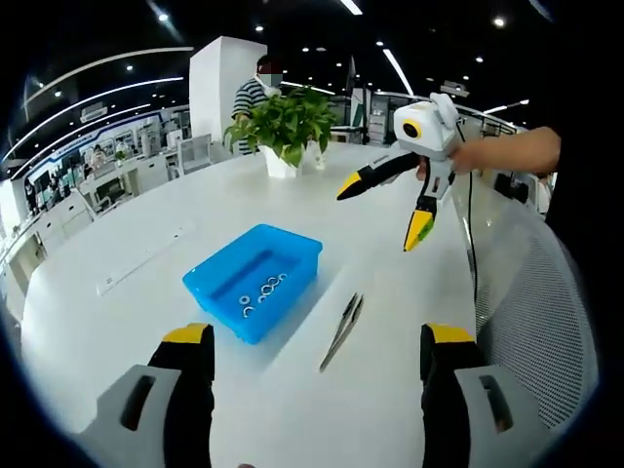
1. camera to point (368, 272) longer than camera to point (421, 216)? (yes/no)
yes
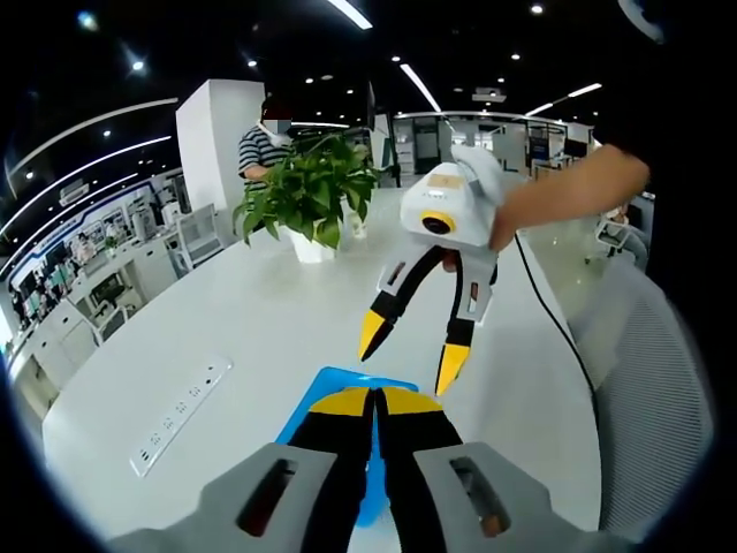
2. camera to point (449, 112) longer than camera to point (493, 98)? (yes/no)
yes
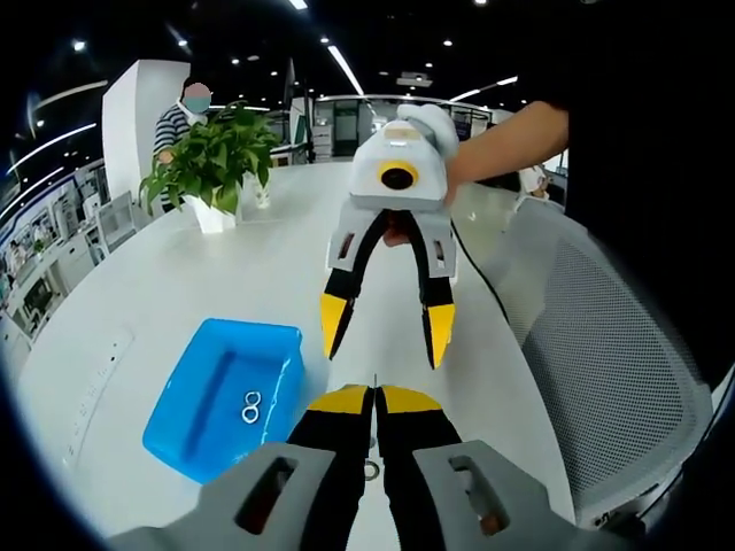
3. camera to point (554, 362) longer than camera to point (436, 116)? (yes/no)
yes
